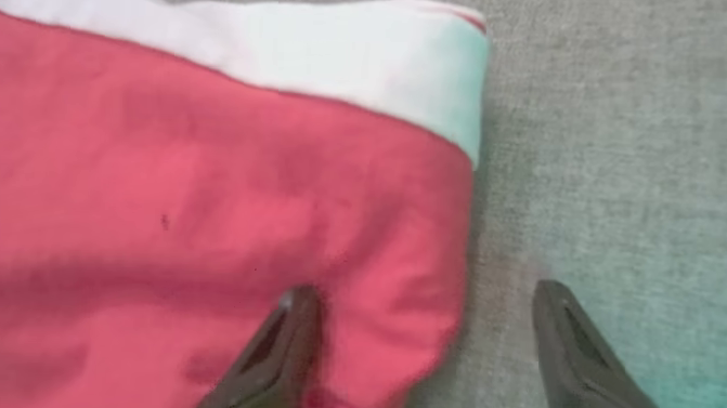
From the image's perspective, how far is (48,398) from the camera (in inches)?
3.75

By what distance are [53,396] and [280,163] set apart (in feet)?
0.19

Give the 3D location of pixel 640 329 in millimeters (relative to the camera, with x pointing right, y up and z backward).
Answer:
(49, -22, -88)

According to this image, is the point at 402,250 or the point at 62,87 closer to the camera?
the point at 402,250

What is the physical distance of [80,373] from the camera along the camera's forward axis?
0.315 ft

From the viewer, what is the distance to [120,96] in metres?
0.11

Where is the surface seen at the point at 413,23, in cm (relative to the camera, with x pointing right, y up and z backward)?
(0.9, 3.2, -9.8)

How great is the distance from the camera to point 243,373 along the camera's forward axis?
83 mm

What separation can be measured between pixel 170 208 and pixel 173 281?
0.044 feet

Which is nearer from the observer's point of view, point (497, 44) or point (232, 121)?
point (232, 121)

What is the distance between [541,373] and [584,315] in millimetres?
14

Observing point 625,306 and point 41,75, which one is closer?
point 625,306

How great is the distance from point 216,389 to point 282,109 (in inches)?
1.91

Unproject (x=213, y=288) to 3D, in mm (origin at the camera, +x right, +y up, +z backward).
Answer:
(-27, -15, -98)

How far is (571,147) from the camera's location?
0.11 metres

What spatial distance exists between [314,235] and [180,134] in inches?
1.28

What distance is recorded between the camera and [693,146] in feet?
0.32

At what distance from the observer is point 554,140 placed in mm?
109

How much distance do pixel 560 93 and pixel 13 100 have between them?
114mm

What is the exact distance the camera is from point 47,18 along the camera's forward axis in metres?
0.12

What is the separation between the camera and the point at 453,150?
0.307ft
